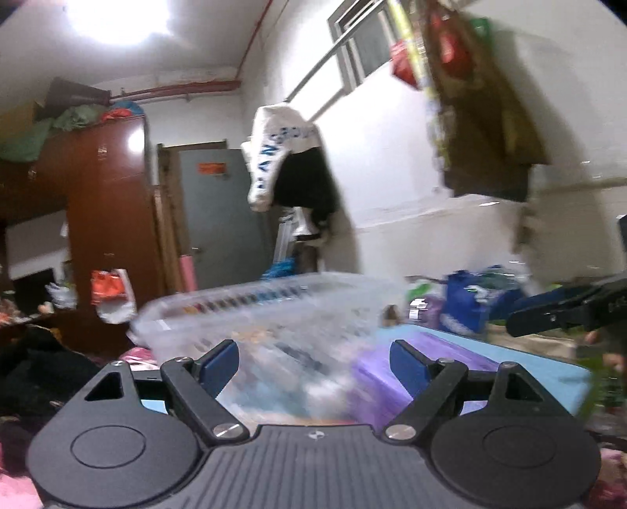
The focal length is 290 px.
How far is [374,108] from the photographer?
3.732ft

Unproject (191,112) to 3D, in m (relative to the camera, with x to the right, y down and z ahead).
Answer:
(-1.352, -1.818, 2.649)

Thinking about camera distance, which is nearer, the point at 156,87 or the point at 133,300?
the point at 133,300

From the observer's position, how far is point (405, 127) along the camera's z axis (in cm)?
101.2

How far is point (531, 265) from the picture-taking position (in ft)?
2.158

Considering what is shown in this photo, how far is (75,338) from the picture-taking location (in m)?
1.842

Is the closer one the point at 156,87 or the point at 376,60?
the point at 376,60

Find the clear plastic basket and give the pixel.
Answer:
[270, 309]

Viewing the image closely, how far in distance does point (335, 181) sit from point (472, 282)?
0.983 m

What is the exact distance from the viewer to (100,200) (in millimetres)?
1904

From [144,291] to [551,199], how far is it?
258.5cm

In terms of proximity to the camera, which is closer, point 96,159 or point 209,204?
point 96,159

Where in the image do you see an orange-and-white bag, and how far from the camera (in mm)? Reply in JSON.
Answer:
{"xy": [111, 293], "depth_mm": 1933}

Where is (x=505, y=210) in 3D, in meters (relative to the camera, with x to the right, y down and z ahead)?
(0.579, -0.204, 0.728)

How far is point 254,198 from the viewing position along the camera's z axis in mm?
1379

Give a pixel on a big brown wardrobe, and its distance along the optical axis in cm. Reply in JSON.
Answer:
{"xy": [106, 195], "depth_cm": 192.4}

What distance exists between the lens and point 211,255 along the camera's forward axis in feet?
8.741

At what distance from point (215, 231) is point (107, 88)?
7.092ft

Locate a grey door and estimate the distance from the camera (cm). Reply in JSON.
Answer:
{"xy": [220, 219], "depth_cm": 268.8}

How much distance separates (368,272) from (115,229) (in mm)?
2021

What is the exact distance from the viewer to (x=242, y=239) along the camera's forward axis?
2.806 metres
